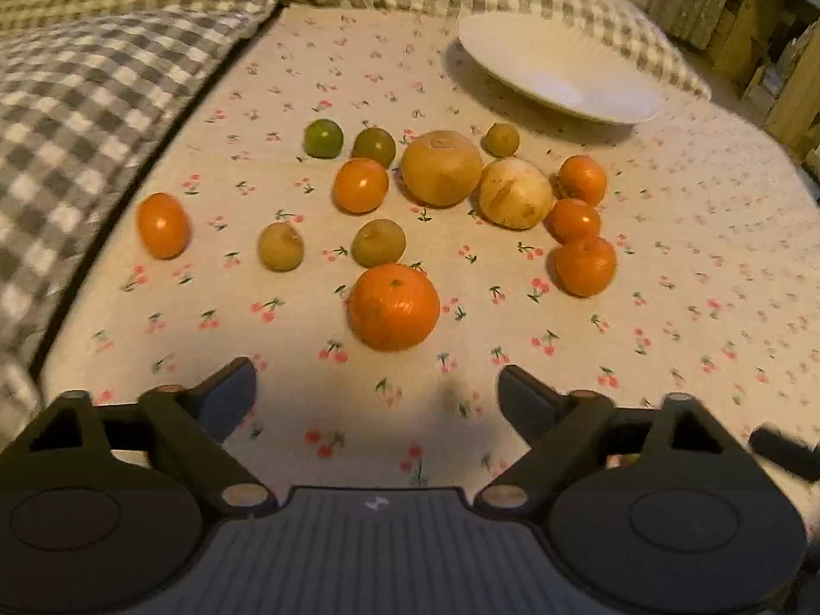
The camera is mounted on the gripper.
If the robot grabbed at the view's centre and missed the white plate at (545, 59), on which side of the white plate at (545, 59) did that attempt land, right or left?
left
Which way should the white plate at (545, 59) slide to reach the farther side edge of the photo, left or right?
left
